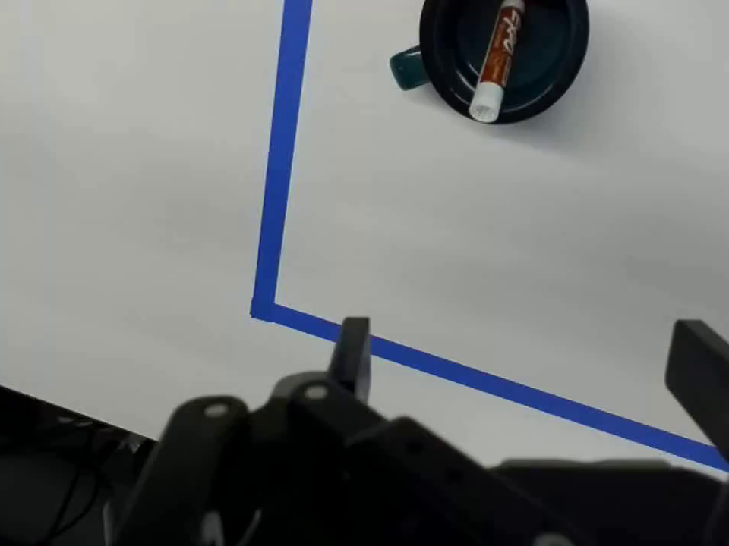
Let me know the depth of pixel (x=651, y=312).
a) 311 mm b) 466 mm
b
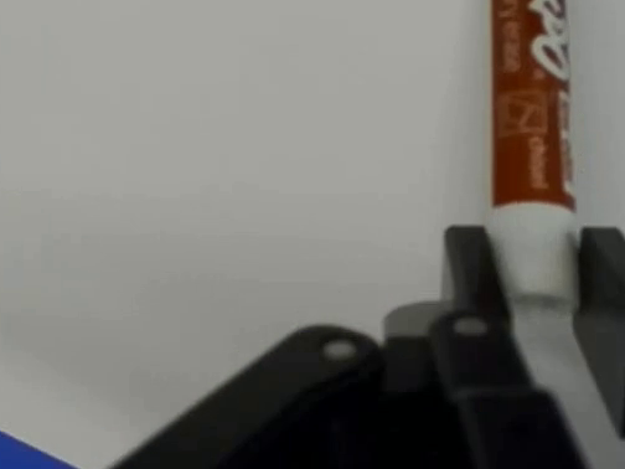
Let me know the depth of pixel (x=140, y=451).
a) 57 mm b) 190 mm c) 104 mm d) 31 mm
c
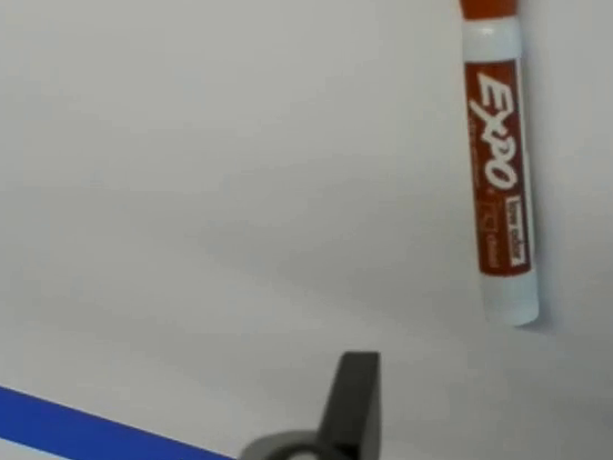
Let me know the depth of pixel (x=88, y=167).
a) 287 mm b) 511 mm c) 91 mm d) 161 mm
a
